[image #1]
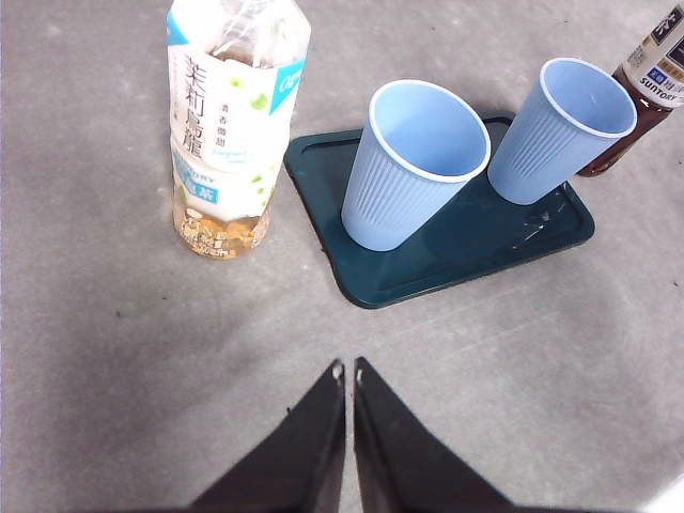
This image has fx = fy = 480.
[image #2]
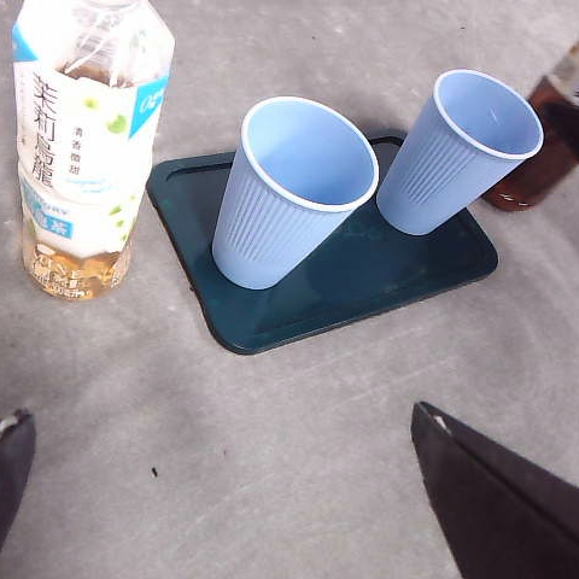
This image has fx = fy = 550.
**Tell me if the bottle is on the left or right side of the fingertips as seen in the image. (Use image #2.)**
left

